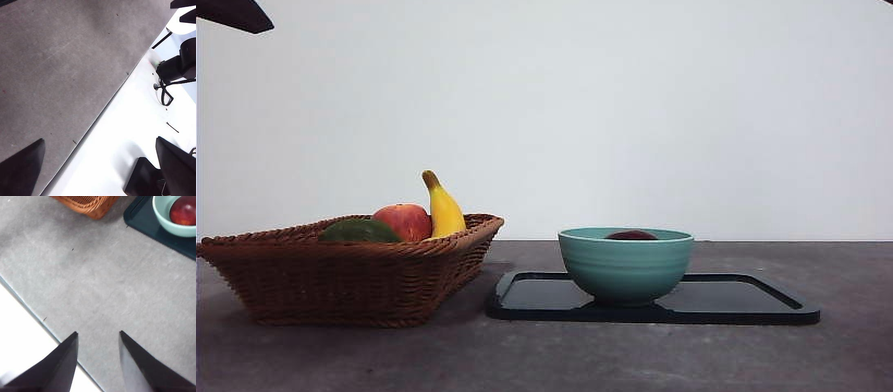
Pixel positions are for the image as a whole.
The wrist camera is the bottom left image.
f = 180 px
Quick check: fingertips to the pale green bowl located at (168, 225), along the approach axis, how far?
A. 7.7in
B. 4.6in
A
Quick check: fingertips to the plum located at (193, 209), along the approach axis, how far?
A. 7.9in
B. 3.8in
A
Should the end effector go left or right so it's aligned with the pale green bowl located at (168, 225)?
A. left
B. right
B
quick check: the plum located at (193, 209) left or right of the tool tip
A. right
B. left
A
